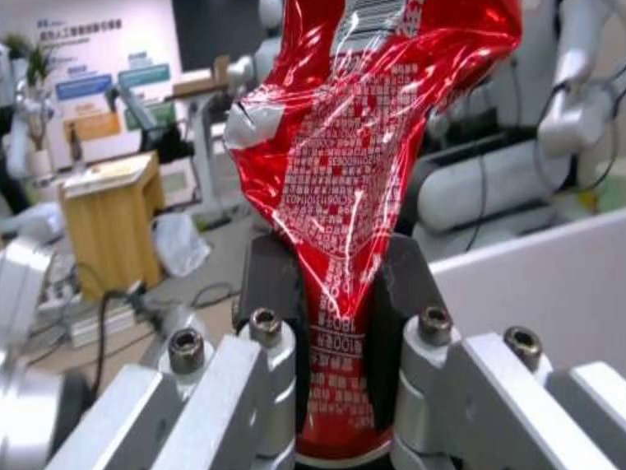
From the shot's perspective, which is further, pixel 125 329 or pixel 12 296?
pixel 125 329

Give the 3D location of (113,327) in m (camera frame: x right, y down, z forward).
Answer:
(-0.792, 0.274, 1.542)

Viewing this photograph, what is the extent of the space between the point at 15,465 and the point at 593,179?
5.379ft

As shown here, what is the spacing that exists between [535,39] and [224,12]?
204.30 inches

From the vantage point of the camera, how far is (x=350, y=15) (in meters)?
0.12

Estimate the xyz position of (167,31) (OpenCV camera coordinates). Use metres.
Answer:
(-2.101, -2.203, 5.625)

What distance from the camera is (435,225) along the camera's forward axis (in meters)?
1.24

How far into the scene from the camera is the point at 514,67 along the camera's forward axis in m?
1.24

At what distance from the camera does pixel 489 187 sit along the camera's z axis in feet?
4.02

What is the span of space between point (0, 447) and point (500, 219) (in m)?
1.30

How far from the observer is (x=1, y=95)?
2765mm

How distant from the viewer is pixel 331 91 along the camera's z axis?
12.1 cm

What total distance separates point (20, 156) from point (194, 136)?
1.33m

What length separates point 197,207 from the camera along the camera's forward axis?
2.75m

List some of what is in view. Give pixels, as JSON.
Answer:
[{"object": "can", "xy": [364, 154]}]

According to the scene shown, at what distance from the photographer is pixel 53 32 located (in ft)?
17.70

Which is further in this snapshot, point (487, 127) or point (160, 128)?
point (160, 128)

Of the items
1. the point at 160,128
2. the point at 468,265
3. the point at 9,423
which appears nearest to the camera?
the point at 9,423
